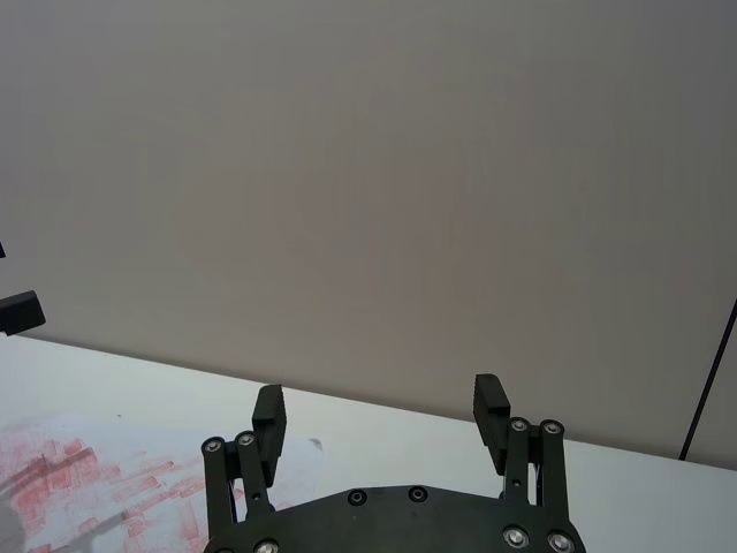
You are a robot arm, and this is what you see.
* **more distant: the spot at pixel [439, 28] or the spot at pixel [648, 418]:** spot at pixel [648, 418]
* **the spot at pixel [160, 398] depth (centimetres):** 45.5
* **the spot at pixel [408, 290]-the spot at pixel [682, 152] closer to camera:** spot at pixel [682, 152]
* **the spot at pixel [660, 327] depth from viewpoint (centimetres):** 35.7
